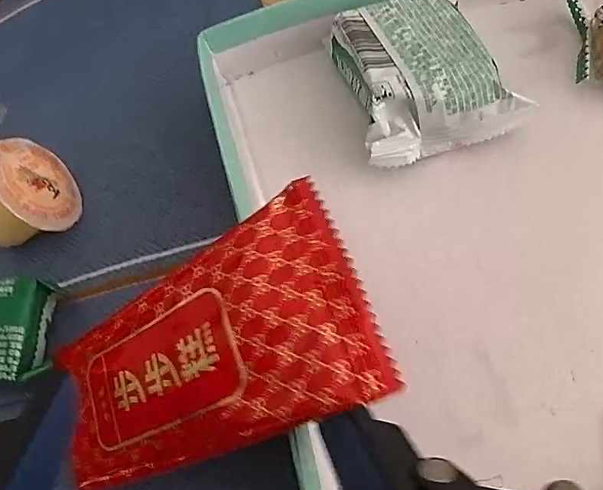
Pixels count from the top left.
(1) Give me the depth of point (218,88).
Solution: 170 millimeters.
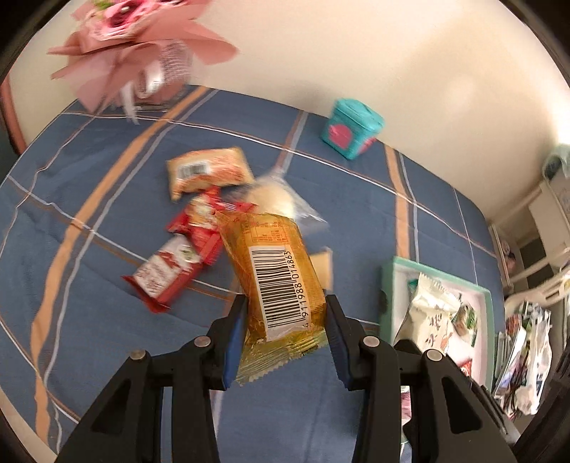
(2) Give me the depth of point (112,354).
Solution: 142 millimeters.
